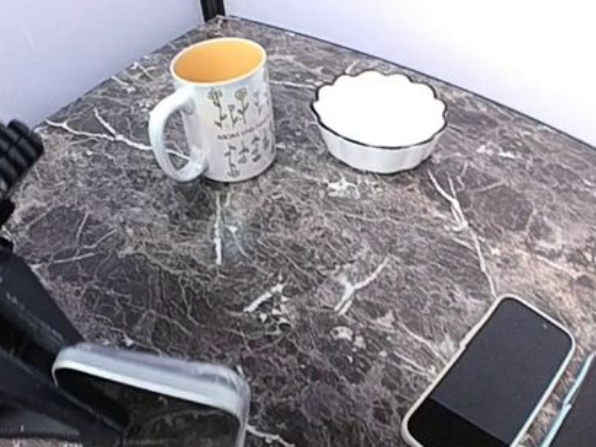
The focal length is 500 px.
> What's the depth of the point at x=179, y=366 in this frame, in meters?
0.161 m from the camera.
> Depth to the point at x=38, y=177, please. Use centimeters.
Roughly 51.6 cm.
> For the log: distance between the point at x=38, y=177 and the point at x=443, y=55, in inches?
It's about 20.8 in.
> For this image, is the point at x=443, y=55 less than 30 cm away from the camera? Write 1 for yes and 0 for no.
0
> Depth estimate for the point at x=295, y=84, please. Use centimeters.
It's 61.2 cm away.
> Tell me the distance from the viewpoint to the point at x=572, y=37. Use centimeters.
Roughly 48.8 cm from the viewpoint.
